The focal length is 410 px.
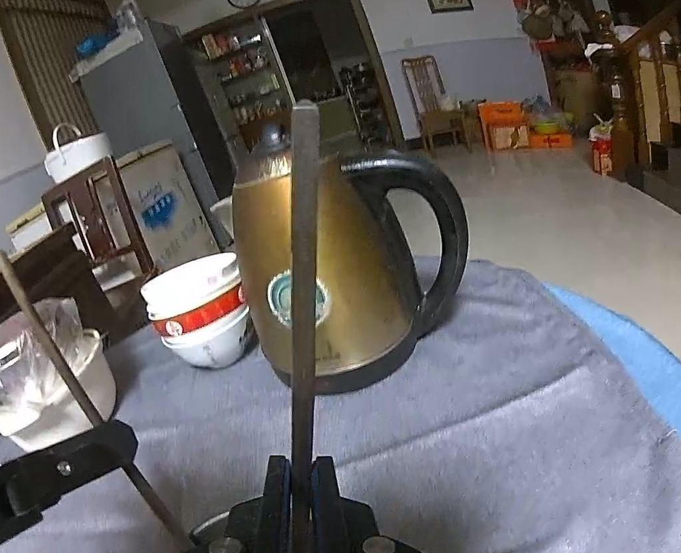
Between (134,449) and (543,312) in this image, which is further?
(543,312)

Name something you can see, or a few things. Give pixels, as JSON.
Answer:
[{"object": "darker chopstick", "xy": [304, 288]}]

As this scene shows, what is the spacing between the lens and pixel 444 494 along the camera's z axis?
244 millimetres

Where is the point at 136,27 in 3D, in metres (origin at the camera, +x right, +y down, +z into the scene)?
(-1.265, -1.776, 2.165)

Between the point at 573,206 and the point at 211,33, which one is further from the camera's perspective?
the point at 211,33

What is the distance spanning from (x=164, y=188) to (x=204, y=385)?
6.350 ft

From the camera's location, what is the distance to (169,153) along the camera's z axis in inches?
88.57

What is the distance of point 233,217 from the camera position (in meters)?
0.354

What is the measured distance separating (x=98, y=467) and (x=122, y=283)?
1548 millimetres

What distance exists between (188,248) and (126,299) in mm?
963

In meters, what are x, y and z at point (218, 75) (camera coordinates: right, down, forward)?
(-1.213, -2.218, 3.924)

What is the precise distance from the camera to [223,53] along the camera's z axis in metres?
3.916

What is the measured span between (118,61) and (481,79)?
3.515m

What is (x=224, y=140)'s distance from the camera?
3218mm

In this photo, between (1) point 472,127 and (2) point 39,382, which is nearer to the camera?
(2) point 39,382

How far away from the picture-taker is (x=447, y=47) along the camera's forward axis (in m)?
3.862

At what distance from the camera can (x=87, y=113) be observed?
240.1 centimetres

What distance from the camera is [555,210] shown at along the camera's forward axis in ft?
7.225
